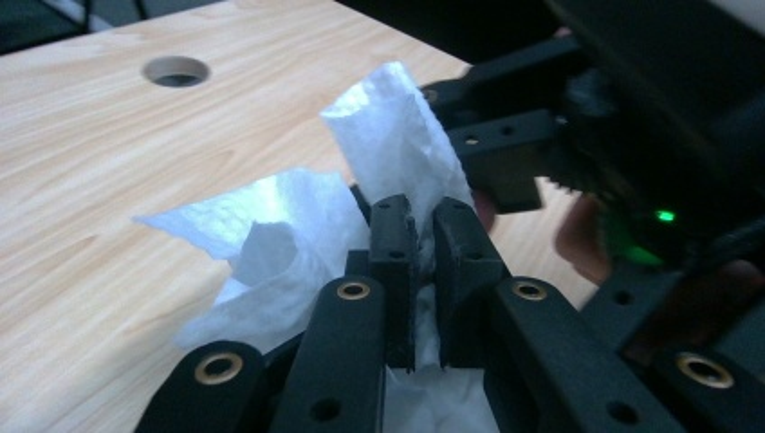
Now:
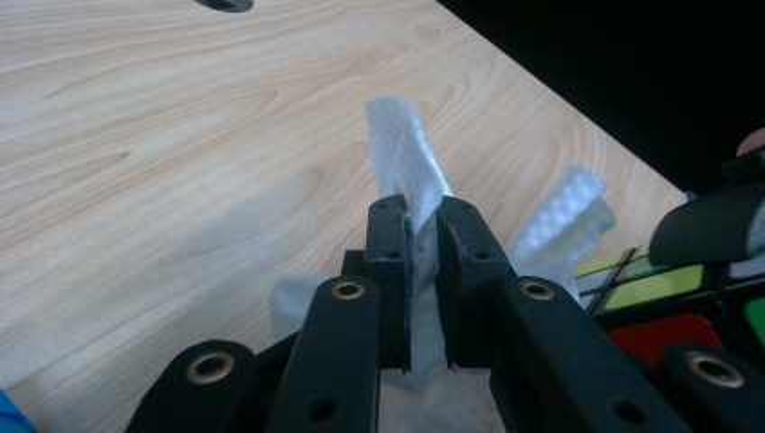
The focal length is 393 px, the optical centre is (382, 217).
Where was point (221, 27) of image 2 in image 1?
[179, 102]
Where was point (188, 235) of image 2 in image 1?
[153, 301]
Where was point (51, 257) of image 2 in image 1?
[27, 343]
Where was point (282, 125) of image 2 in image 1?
[239, 181]
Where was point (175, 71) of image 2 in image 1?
[138, 152]
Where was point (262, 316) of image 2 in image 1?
hidden
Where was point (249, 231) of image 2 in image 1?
[210, 287]
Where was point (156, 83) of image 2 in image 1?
[120, 167]
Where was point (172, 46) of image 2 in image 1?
[134, 129]
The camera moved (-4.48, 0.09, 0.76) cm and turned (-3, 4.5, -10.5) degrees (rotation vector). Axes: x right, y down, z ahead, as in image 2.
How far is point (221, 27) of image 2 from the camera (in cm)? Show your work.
Same point in image 1: (179, 102)
Lens distortion: small
Corrected for the turn = (179, 102) rotated by (3, -4.5, 10.5) degrees = (162, 33)
Shift in x = 162 - 221 = -59 px
Pixels from centre = 162 - 382 = -220 px
Depth = (focal length * move right - pixels from centre * move ahead) / shift = (393 * (-4.48) - (-220) * 0.76) / (-59) = (-1760.64 - (-167.2)) / (-59) = -1593.44 / (-59) = 27.0 cm
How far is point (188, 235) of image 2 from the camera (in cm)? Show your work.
Same point in image 1: (153, 301)
Lens distortion: small
Corrected for the turn = (153, 301) rotated by (3, -4.5, 10.5) degrees = (101, 236)
Shift in x = 101 - 188 = -87 px
Pixels from centre = 101 - 382 = -281 px
Depth = (focal length * move right - pixels from centre * move ahead) / shift = (393 * (-4.48) - (-281) * 0.76) / (-87) = (-1760.64 - (-213.56)) / (-87) = -1547.08 / (-87) = 17.8 cm
